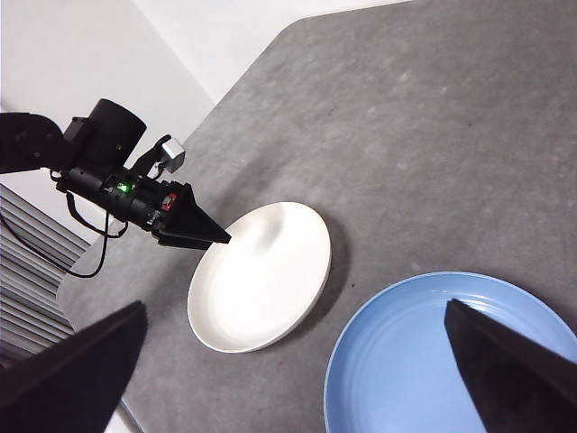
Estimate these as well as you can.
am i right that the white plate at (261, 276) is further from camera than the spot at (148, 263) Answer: no
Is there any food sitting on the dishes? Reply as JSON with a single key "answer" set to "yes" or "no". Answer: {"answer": "no"}
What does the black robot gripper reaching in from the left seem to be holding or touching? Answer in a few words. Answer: the rim of a white plate
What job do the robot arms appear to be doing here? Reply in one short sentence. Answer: They seem to be handling plates on a table, perhaps to move or stack them.
